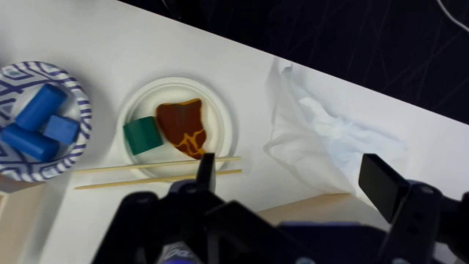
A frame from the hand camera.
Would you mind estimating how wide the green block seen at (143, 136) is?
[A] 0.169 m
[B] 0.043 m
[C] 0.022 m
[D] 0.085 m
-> [B] 0.043 m
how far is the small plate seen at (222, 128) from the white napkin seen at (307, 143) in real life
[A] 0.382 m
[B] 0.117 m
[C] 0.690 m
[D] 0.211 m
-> [B] 0.117 m
